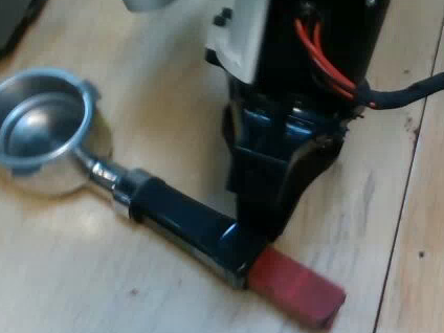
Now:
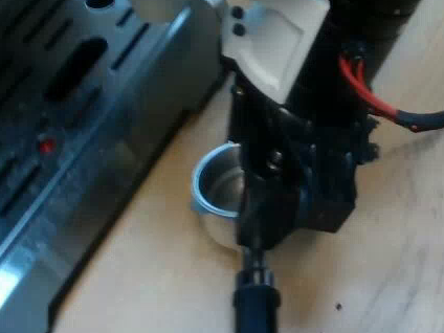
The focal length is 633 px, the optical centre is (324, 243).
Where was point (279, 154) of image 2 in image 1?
moved
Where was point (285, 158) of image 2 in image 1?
moved
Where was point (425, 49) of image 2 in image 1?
out of view
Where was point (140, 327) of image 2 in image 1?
out of view
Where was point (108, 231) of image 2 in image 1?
out of view
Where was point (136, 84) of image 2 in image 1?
out of view
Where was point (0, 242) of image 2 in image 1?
out of view
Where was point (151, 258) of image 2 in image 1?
out of view
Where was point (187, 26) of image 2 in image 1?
out of view
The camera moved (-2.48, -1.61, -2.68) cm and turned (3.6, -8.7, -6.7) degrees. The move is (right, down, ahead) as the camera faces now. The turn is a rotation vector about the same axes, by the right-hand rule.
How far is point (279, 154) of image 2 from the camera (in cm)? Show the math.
Match in image 1: it moved, so can't triangulate
Estimated depth ≈ 27.8 cm
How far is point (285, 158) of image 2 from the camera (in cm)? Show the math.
Match in image 1: it moved, so can't triangulate
Estimated depth ≈ 27.3 cm
